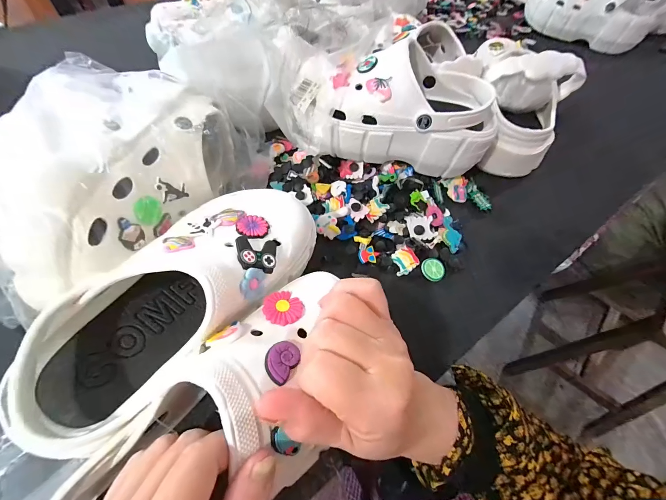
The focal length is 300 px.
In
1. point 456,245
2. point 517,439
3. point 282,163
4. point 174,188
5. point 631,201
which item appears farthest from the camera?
point 631,201

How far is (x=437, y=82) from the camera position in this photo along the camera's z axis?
37.4 centimetres

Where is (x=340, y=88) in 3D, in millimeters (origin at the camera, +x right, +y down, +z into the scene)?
(8, -184, 338)

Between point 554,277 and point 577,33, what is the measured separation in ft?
2.82

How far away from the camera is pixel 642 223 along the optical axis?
113.2cm

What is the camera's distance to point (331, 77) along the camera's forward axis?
34.1 centimetres

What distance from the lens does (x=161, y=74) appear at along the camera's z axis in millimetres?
300

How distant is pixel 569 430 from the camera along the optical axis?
98.2 centimetres

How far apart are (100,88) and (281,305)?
289 millimetres

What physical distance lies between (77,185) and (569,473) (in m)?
0.44

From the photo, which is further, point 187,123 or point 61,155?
point 187,123

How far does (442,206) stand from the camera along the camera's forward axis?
1.220ft

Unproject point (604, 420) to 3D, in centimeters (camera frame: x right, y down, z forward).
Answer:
(83.8, 52.6, 91.7)

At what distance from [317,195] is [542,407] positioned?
3.734 feet

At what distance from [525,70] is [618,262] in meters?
1.29

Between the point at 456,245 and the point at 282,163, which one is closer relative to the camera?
the point at 456,245

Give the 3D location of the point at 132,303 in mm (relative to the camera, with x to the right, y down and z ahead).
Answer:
(-152, 40, 225)

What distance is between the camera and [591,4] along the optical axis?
63.7 cm

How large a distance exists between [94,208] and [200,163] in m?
0.10

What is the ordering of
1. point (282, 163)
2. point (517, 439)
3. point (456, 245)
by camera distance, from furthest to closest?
point (282, 163) > point (456, 245) > point (517, 439)

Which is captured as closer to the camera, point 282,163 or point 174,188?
point 174,188

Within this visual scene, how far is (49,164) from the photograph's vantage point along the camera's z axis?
0.741ft

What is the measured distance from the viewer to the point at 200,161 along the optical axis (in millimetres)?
304
